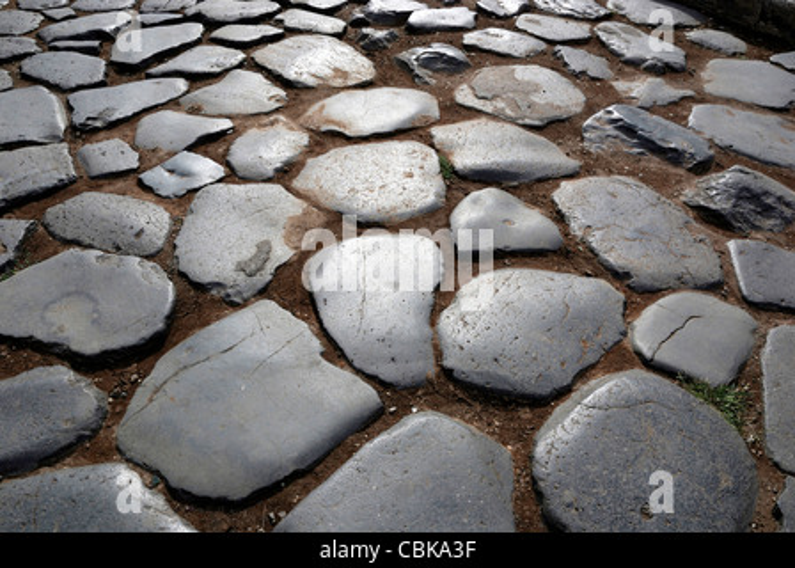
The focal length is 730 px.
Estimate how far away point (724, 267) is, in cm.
211.8
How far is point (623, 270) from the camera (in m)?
2.071
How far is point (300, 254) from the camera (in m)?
2.088
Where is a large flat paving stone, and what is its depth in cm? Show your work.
Pixel: (242, 405)
Endpoints: (118, 441), (354, 375)
Size in pixels = √((354 − 118)² + (441 − 375)²) = 245 px
Physical size ≈ 56.0 cm
Distance = focal length × physical size ÷ size in pixels = 730 × 56.0 ÷ 245 = 166.9 cm
